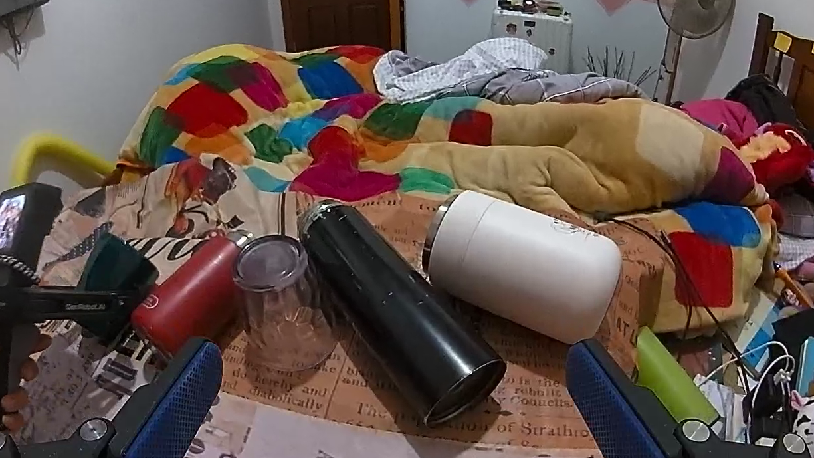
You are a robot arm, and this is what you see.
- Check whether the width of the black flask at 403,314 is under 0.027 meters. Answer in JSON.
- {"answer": false}
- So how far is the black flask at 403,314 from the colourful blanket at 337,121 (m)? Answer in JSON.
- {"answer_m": 0.640}
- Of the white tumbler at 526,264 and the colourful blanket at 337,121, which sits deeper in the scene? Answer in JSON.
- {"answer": "colourful blanket"}
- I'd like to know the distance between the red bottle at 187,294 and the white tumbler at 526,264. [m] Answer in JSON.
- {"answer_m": 0.257}
